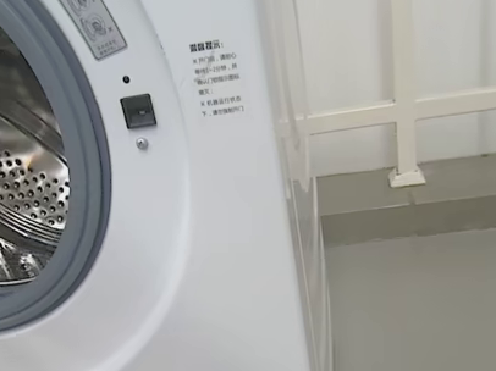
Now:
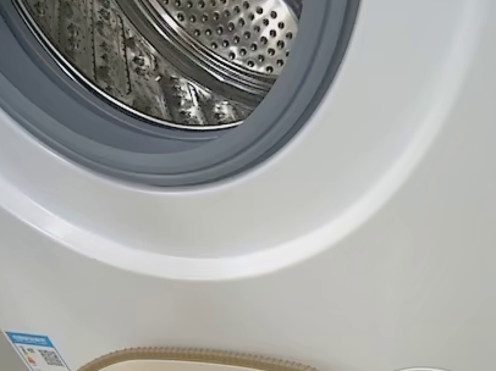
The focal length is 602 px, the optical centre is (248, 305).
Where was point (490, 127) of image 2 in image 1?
[215, 277]
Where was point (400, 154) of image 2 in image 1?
[158, 298]
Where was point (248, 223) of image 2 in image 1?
[46, 360]
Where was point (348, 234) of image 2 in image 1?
[128, 362]
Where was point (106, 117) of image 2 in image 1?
out of view
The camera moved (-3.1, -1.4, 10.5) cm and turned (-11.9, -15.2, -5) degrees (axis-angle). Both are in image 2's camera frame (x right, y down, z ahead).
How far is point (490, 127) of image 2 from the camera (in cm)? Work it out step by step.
Match in image 1: (215, 277)
Lens distortion: small
Corrected for the turn = (215, 277) rotated by (11.9, 15.2, 5) degrees = (387, 150)
Shift in x = 387 - 490 = -103 px
Pixels from centre = 387 - 248 = 139 px
Depth = (focal length * move right - pixels from centre * move ahead) / shift = (602 * (-3.1) - 139 * 10.5) / (-103) = (-1866.2 - 1459.5) / (-103) = -3325.7 / (-103) = 32.3 cm
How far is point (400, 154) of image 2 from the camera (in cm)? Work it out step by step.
Match in image 1: (158, 298)
Lens distortion: small
Corrected for the turn = (158, 298) rotated by (11.9, 15.2, 5) degrees = (325, 170)
Shift in x = 325 - 400 = -75 px
Pixels from centre = 325 - 248 = 77 px
Depth = (focal length * move right - pixels from centre * move ahead) / shift = (602 * (-3.1) - 77 * 10.5) / (-75) = (-1866.2 - 808.5) / (-75) = -2674.7 / (-75) = 35.7 cm
